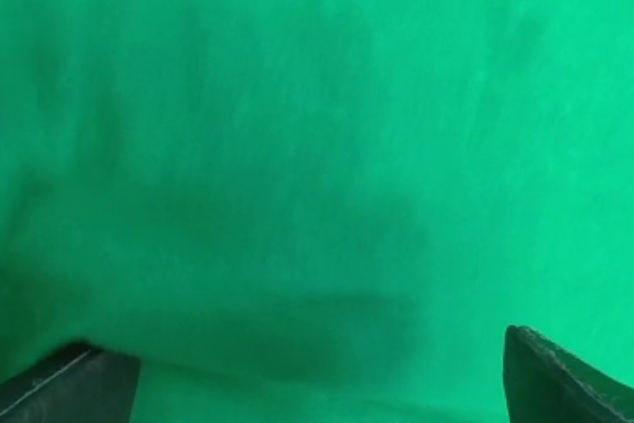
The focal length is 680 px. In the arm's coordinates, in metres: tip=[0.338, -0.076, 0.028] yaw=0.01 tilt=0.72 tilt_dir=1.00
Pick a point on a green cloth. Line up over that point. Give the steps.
Green cloth: at (282, 100)
Going straight down, the gripper lands at: (287, 315)
Error right in the picture ≈ 0.000 m
Error up in the picture ≈ 0.050 m
Picture right, in the arm's axes = (cos(yaw), sin(yaw)) = (cos(0.01), sin(0.01)) = (1.000, 0.010)
Picture up, in the arm's axes = (-sin(yaw), cos(yaw)) = (-0.010, 1.000)
Move = error right * picture right + error up * picture up = 0.000 * (1.000, 0.010) + 0.050 * (-0.010, 1.000) = (-0.001, 0.050) m
New position = tip + move = (0.338, -0.076) + (-0.001, 0.050) = (0.337, -0.026) m
Distance to move = sqrt((-0.001)^2 + 0.050^2) = 0.050 m
Lined up already (within 0.02 m)? 0.050 >= 0.02, so no
